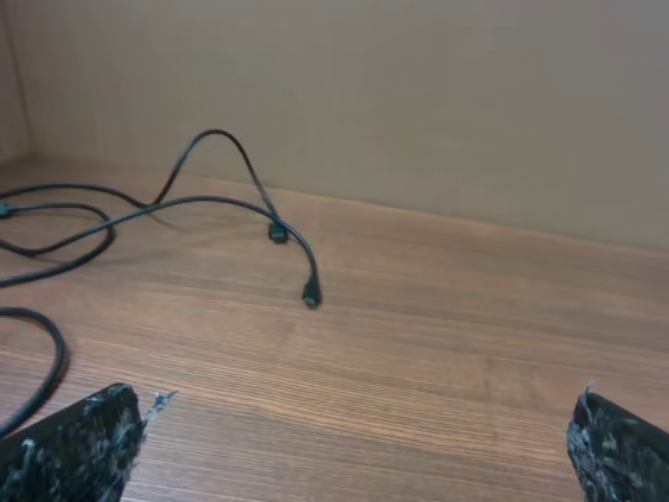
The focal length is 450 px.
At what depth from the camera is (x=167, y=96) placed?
2.021ft

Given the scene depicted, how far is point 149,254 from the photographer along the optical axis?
1.521ft

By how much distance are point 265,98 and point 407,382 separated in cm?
41.6

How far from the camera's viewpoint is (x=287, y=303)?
16.30 inches

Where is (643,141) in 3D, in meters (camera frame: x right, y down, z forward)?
(0.380, -0.135, 0.529)

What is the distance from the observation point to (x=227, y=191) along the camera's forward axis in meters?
0.615

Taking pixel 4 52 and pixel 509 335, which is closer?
pixel 509 335

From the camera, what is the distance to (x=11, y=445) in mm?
68

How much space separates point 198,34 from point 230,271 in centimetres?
32.0

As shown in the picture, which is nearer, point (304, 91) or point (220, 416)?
point (220, 416)

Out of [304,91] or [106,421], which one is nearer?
[106,421]

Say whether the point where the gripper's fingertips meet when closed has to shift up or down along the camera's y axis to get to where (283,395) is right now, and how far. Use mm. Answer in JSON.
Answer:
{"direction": "down", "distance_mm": 68}

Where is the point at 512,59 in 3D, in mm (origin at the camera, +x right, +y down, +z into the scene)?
(209, -225, 515)

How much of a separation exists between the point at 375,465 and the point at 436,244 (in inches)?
12.27

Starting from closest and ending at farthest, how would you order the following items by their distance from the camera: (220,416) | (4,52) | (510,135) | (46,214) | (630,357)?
(220,416)
(630,357)
(46,214)
(510,135)
(4,52)

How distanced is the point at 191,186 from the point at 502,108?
416mm

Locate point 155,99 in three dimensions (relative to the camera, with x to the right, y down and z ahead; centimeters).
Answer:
(-23.9, -20.3, 62.0)

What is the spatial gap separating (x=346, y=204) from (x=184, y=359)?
33.3 centimetres

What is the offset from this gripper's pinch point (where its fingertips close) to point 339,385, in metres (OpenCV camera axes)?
(-0.001, 0.065, 0.238)

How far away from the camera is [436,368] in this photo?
13.98 inches

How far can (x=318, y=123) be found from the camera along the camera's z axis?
0.595 metres

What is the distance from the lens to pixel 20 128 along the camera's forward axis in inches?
25.44

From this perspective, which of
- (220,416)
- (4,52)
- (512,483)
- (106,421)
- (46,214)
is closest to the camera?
(106,421)

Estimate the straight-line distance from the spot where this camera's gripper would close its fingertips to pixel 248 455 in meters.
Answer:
0.212

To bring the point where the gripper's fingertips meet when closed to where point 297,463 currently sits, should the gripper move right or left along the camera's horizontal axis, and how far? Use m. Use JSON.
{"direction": "left", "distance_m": 0.027}

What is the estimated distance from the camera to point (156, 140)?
25.53 inches

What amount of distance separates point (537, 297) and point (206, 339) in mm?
325
